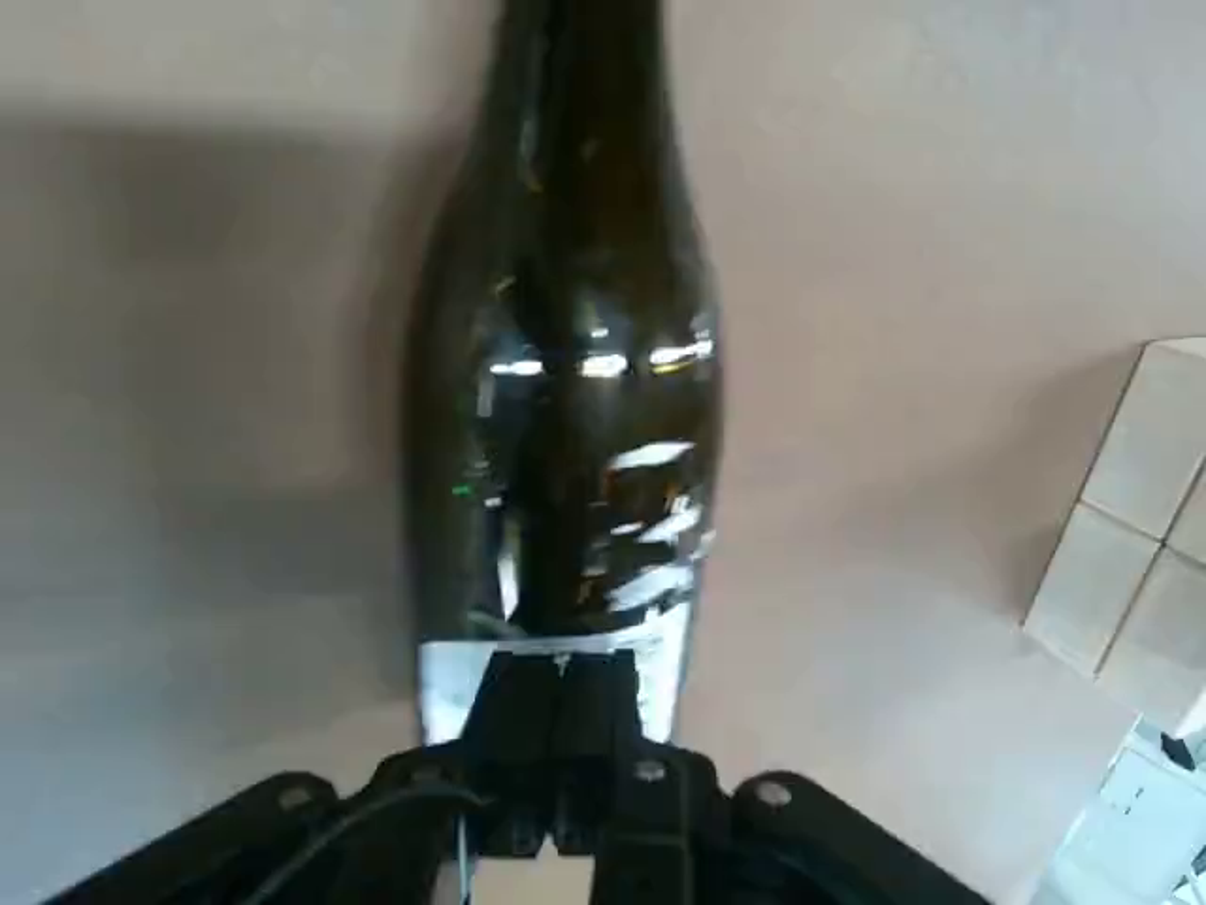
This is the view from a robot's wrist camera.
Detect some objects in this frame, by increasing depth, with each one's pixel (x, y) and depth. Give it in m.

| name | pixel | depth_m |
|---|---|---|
| white tiled block | [1154, 449] | 0.389 |
| white tiled block | [1156, 664] | 0.401 |
| white tiled block | [1099, 564] | 0.423 |

